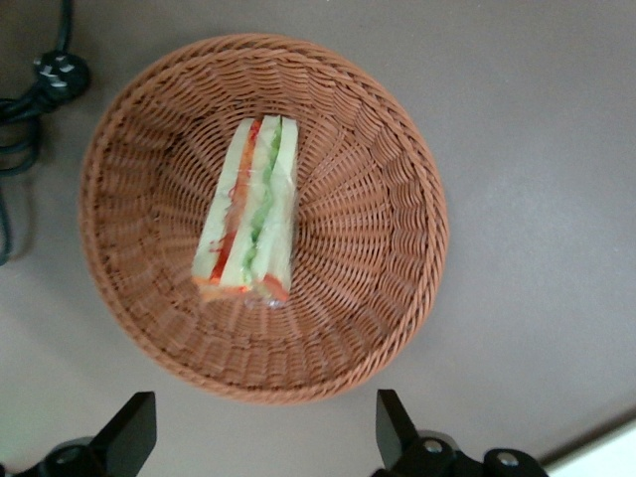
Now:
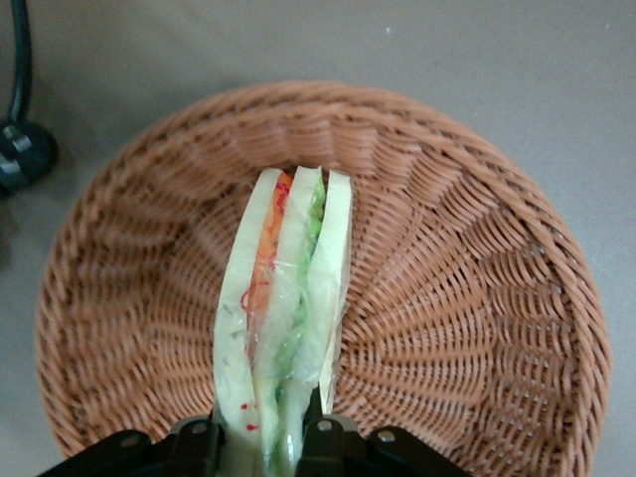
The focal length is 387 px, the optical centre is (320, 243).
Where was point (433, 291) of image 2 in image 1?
[348, 189]
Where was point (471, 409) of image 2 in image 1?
[374, 276]
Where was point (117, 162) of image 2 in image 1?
[135, 84]
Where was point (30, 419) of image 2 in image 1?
[68, 278]
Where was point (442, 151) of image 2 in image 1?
[348, 86]
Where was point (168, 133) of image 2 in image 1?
[170, 65]
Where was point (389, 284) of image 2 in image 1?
[318, 182]
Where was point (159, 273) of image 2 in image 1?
[161, 170]
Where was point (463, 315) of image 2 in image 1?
[369, 207]
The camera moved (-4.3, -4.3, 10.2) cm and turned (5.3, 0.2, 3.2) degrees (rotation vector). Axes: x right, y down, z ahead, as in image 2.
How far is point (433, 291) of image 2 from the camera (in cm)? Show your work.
In image 1: (348, 189)
Lens distortion: small
With the camera's turn undone = (348, 189) rotated by (-5.3, -0.2, -3.2) degrees = (344, 224)
Disparity in x = 344 - 433 = -89 px
Pixels from centre = 344 - 320 = 24 px
Depth = (focal length * move right - pixels from centre * move ahead) / disparity = (387 * (-4.3) - 24 * 10.2) / (-89) = (-1664.1 - 244.8) / (-89) = -1908.9 / (-89) = 21.4 cm
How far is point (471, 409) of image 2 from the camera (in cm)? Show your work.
In image 1: (374, 276)
Lens distortion: small
With the camera's turn undone = (374, 276) rotated by (-5.3, -0.2, -3.2) degrees = (376, 309)
Disparity in y = 309 - 409 = -100 px
Pixels from centre = 309 - 243 = 66 px
Depth = (focal length * move down - pixels from centre * move ahead) / disparity = (387 * (-4.3) - 66 * 10.2) / (-100) = (-1664.1 - 673.2) / (-100) = -2337.3 / (-100) = 23.4 cm
